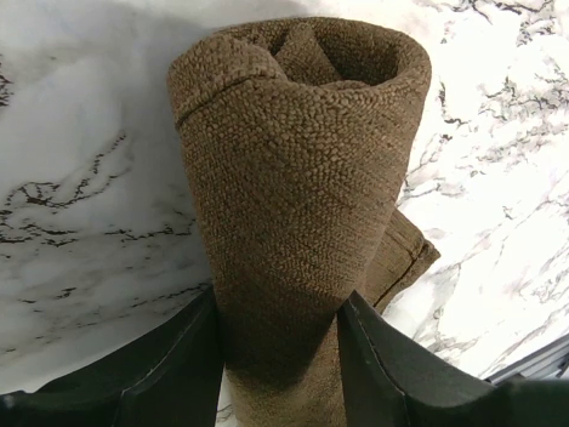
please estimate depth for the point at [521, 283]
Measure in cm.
34 cm

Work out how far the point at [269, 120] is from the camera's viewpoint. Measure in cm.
8 cm

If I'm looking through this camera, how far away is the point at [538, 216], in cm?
29 cm

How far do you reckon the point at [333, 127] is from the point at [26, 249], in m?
0.07 m

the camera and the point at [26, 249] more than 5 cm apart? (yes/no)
yes

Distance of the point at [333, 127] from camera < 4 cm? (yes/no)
no

